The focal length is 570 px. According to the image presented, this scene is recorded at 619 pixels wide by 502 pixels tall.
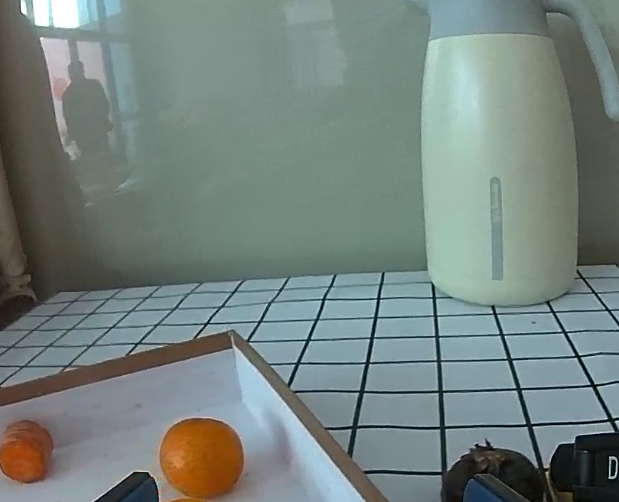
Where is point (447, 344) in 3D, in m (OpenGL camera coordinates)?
(0.097, -0.064, -0.385)

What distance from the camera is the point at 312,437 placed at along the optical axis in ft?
0.723

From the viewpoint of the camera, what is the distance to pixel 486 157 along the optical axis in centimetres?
41.4

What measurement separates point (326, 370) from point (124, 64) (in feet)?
1.392

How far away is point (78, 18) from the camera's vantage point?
0.585 metres

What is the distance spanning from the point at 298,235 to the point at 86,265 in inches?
10.43

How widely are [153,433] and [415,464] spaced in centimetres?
14.6

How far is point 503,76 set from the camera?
0.401 meters

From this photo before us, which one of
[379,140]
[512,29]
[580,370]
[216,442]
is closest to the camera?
[216,442]

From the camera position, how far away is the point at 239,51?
0.567 m

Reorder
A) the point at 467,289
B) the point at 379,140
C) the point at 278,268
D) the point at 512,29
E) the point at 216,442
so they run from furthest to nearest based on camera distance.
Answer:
the point at 278,268
the point at 379,140
the point at 467,289
the point at 512,29
the point at 216,442

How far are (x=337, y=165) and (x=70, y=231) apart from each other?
330 mm

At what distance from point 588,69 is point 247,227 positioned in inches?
15.47

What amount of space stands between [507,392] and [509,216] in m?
0.154

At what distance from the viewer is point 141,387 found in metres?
0.307

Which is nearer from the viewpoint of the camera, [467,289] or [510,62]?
[510,62]

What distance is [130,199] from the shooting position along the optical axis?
62.6 centimetres

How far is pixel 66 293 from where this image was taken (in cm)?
62.9

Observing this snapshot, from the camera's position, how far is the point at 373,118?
21.95 inches

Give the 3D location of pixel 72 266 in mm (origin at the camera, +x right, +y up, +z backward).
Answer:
(-291, -12, -661)

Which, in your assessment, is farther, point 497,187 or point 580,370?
point 497,187

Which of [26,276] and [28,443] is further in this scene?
[26,276]

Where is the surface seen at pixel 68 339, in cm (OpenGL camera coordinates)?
(-22.0, -7.5, -48.3)
